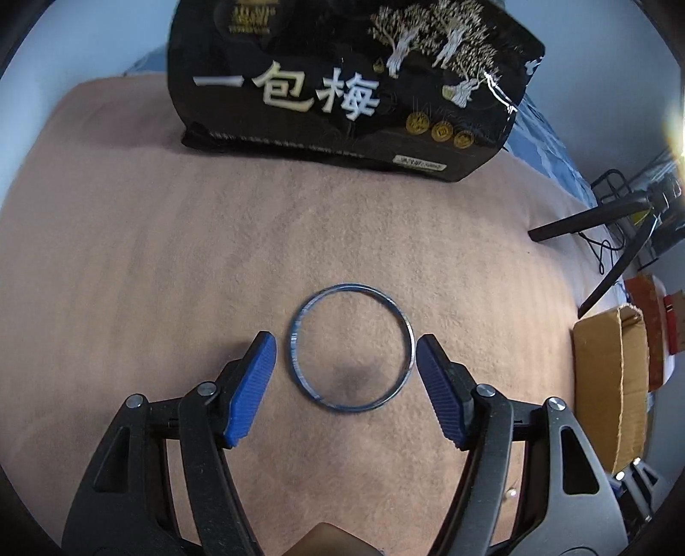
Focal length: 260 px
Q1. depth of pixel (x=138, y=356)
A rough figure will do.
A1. Approximately 100 mm.

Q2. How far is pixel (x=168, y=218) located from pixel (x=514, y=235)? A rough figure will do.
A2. ~283 mm

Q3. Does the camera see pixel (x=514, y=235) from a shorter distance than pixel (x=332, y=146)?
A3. no

